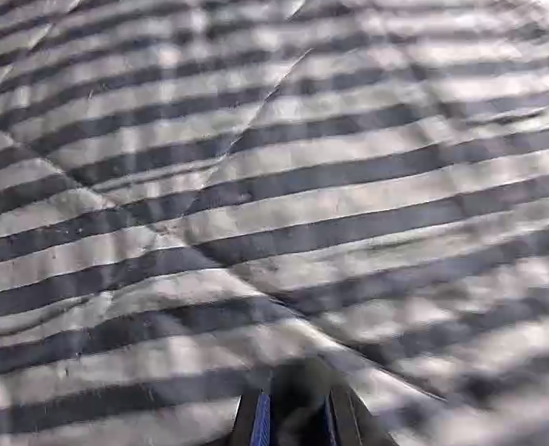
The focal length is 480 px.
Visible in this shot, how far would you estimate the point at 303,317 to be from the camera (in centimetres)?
15.2

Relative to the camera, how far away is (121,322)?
0.502 feet

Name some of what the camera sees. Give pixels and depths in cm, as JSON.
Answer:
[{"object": "blue-and-white striped quilt", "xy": [293, 99], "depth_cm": 19.2}]

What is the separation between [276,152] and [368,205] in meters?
0.040

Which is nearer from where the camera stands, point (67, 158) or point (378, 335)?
point (378, 335)

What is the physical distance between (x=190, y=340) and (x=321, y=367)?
43 mm

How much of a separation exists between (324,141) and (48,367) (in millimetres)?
130

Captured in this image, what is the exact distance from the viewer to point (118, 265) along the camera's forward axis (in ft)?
0.532

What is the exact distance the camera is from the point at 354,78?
19.7 cm

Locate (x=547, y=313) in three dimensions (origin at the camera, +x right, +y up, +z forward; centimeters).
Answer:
(9.7, -3.0, 14.9)

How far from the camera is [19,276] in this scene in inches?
6.36

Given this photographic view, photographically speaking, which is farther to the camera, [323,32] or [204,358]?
[323,32]

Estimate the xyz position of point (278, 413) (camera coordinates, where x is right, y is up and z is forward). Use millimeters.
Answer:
(1, -57, 136)

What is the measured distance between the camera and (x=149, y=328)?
0.152 metres

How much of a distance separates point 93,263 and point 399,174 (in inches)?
4.57

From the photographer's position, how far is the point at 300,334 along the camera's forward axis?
15.0cm

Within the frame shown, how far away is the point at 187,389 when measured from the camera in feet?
0.468

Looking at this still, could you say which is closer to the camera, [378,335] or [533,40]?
[378,335]
